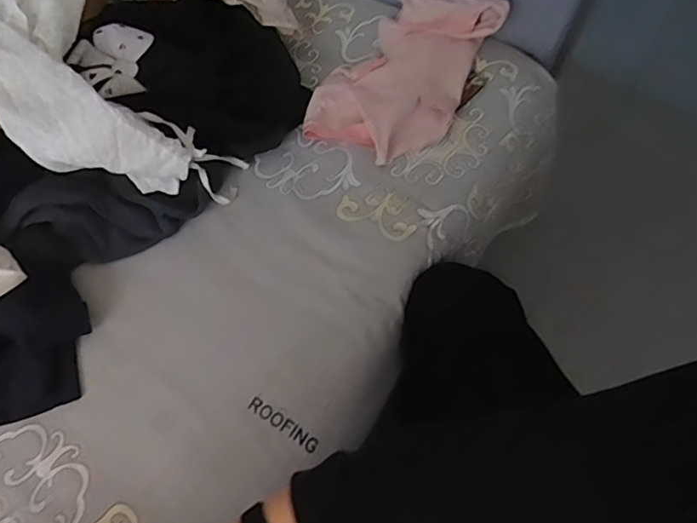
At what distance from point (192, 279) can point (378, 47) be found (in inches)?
19.25

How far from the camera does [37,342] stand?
56.5cm

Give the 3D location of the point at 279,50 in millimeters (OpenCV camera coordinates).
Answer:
(-107, -319, 804)

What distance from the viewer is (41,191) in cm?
62.4

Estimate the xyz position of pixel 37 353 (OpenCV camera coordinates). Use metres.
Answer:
(-0.357, 0.105, 0.563)

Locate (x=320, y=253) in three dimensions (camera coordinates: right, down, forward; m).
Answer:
(-0.039, -0.011, 0.677)

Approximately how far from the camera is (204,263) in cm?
65.7

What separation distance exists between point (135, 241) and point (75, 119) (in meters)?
0.175

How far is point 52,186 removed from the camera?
2.066 ft

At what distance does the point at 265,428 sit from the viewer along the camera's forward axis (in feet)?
1.859

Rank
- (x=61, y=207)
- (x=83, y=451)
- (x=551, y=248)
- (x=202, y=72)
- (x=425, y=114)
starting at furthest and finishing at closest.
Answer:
(x=551, y=248)
(x=425, y=114)
(x=202, y=72)
(x=61, y=207)
(x=83, y=451)

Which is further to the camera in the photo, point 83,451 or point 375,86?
point 375,86

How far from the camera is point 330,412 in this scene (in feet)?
1.930

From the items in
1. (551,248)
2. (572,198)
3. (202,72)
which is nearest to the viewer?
(202,72)

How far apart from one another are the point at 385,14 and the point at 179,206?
482mm

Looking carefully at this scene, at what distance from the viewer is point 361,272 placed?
666 mm

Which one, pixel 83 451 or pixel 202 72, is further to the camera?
pixel 202 72

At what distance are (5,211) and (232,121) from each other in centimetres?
32.0

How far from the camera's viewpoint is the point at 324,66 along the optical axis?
0.862 m

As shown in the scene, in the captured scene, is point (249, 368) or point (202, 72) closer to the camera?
point (249, 368)

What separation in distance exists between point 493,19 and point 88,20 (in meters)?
0.555

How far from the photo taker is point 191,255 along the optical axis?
0.662m

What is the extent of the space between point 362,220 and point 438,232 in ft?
0.324
